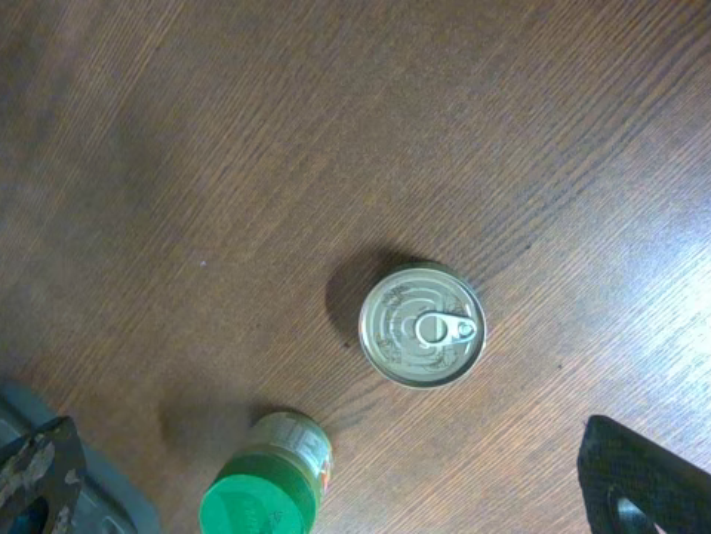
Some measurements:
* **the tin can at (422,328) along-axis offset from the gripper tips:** 0.177 m.
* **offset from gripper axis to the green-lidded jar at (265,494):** Left: 0.040 m, then down: 0.162 m.
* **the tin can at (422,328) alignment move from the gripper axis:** Right: 0.052 m, then down: 0.084 m.
